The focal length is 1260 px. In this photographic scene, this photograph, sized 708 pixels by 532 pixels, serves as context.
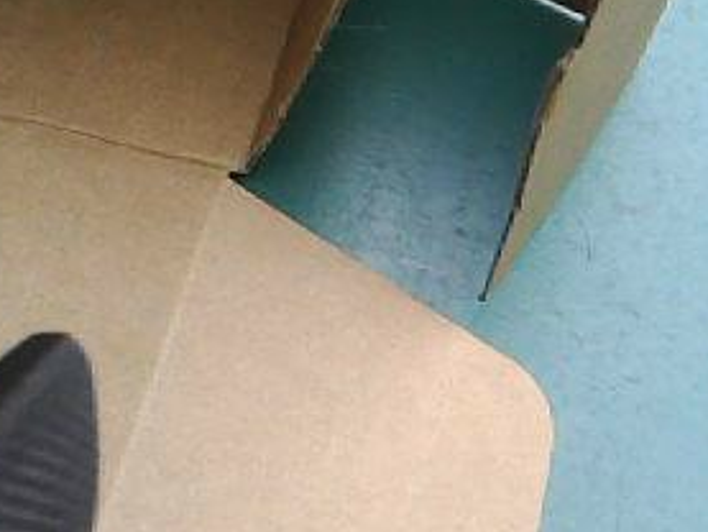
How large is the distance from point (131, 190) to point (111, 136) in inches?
0.67

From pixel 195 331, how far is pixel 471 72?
0.11 meters

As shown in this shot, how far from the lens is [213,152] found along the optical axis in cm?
33.9

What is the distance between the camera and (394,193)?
340 millimetres

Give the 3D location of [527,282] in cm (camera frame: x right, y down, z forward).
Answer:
(4.6, 0.4, 33.3)

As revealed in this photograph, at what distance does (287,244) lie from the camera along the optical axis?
1.086ft

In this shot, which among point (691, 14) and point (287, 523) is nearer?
point (287, 523)

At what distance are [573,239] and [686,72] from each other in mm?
66

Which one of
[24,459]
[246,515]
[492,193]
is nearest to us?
[24,459]

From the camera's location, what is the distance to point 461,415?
1.046ft

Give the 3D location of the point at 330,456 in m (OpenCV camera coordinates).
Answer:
(-0.005, 0.045, 0.312)

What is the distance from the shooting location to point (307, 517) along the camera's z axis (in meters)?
0.31

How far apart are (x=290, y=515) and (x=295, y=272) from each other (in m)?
0.06

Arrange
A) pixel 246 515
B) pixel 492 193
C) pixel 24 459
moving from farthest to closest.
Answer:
1. pixel 492 193
2. pixel 246 515
3. pixel 24 459

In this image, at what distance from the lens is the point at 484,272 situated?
334 mm

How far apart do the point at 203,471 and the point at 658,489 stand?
110 mm

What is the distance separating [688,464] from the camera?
1.047ft

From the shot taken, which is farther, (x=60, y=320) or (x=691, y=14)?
(x=691, y=14)

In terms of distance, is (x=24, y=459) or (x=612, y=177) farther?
(x=612, y=177)

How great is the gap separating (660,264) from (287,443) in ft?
0.36

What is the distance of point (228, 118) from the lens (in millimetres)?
343

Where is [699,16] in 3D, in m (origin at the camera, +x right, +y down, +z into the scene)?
(0.103, -0.074, 0.368)

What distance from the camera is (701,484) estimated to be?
31.7 cm
